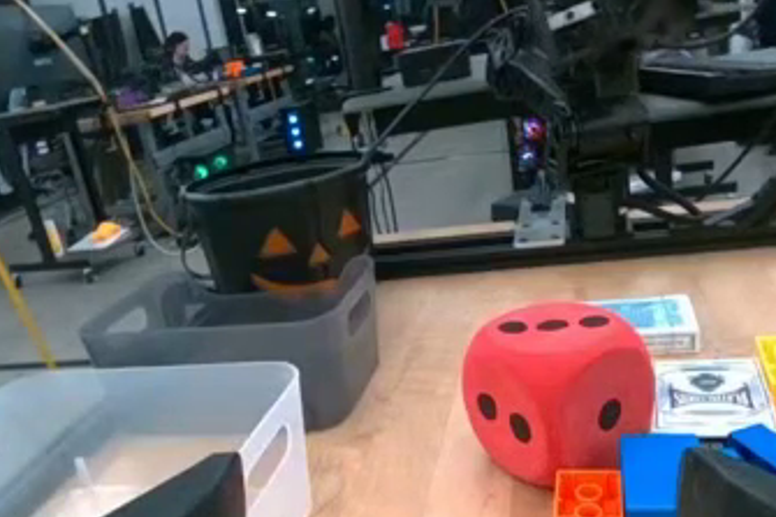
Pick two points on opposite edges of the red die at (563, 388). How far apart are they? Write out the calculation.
Real size: about 10.3 cm
Edge pixels: (465, 414), (651, 366)
Size in pixels = sqrt((651 - 465)^2 + (414 - 366)^2) = 192 px
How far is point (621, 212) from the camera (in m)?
0.734
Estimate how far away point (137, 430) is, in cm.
47.3
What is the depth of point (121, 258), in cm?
419.9
